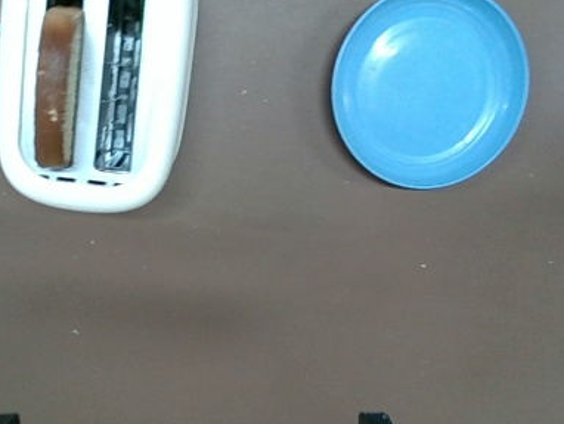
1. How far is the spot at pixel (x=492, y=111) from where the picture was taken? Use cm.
about 60.1 cm
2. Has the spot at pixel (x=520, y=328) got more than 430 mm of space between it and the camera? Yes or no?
yes
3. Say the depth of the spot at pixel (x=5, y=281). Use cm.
about 56.4 cm
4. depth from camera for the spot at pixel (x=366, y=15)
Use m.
about 0.543 m
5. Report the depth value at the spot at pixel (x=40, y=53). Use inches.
about 12.8 in
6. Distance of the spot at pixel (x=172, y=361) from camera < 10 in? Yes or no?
no
